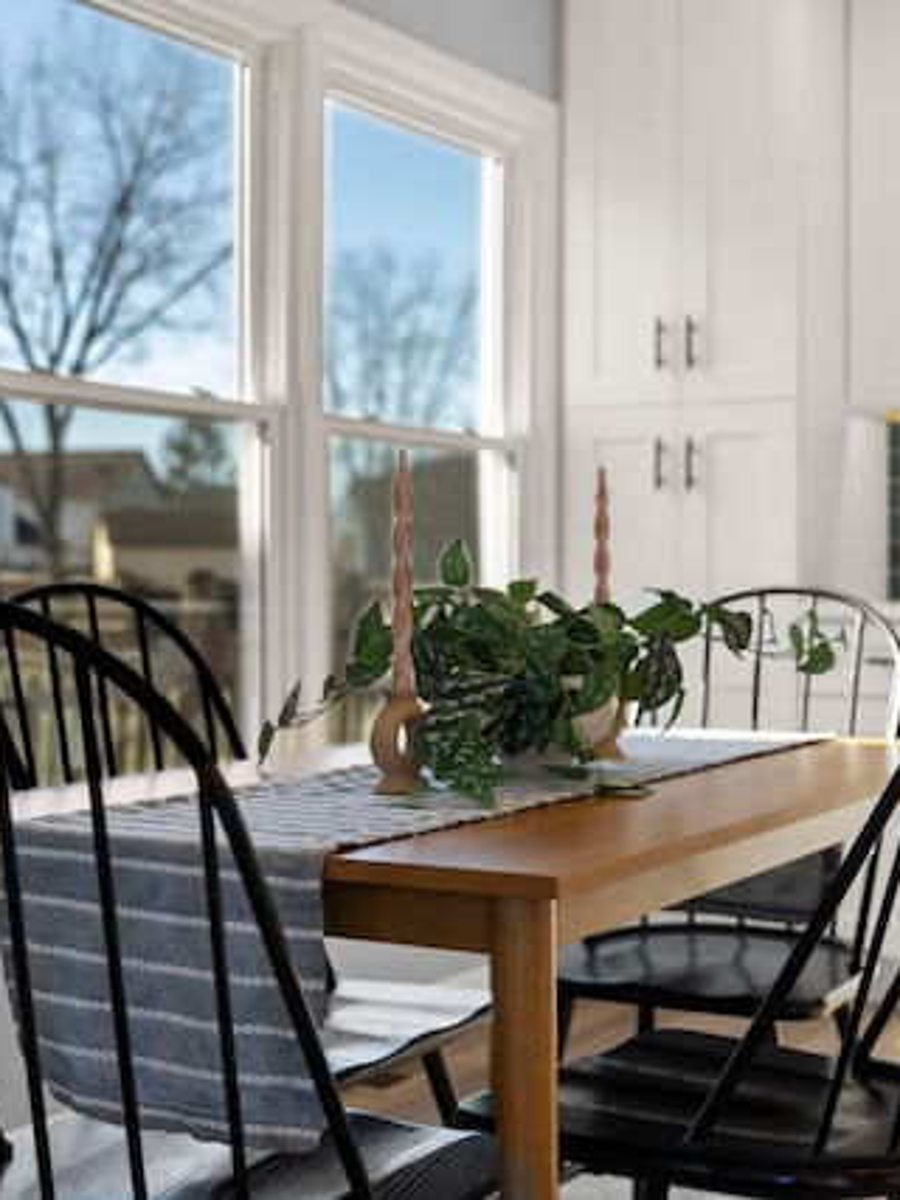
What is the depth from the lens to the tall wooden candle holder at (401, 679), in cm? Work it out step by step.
Opposite edges: (408, 453), (386, 794)
Actual span across the line of sight ≈ 36.8 cm
Span in pixels = √((408 − 386)² + (794 − 453)²) = 342 px
Focal length ≈ 1870 px
Depth = focal length × actual span ÷ span in pixels = 1870 × 36.8 ÷ 342 = 201.2 cm
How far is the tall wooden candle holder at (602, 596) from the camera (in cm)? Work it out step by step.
Opposite edges: (604, 467), (612, 758)
Actual span across the line of sight ≈ 37.3 cm
Span in pixels = √((612 − 604)² + (758 − 467)²) = 291 px
Depth = focal length × actual span ÷ span in pixels = 1870 × 37.3 ÷ 291 = 239.7 cm
